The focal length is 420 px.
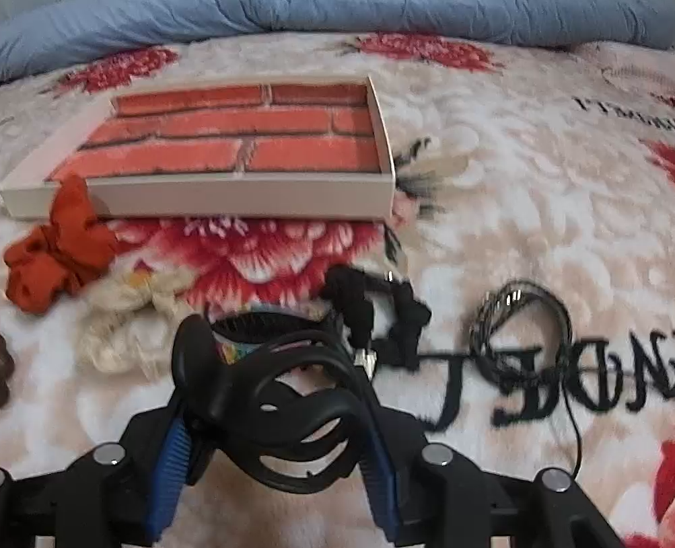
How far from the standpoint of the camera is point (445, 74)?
0.517 meters

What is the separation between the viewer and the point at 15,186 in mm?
284

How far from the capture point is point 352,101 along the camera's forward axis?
0.451 metres

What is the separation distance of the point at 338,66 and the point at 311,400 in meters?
0.556

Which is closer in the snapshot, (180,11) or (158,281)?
(158,281)

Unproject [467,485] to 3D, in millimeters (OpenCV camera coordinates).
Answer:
(26, 39, 68)

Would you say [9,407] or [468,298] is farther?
[468,298]

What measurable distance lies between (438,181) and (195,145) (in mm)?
228

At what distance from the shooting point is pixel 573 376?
19.3 cm

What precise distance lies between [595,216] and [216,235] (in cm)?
30.5

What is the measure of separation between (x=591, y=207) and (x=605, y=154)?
0.452ft

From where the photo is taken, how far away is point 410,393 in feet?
0.633

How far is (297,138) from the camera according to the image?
0.378 m

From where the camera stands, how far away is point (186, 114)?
430 mm

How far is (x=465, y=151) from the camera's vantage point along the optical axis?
0.364m

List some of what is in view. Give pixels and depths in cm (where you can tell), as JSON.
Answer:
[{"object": "rust-orange scrunchie", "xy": [55, 257], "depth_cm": 21.2}, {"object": "black scrunchie", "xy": [371, 311], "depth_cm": 20.0}, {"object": "shallow white tray", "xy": [203, 204], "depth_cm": 28.0}, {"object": "blue duvet", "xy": [311, 2], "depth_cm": 70.1}, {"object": "cream scrunchie", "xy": [129, 325], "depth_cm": 21.3}, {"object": "dark cord bracelet", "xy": [526, 318]}]

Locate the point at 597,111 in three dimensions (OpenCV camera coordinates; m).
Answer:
(0.393, -0.229, 0.487)

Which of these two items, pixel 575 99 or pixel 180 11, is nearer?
pixel 575 99
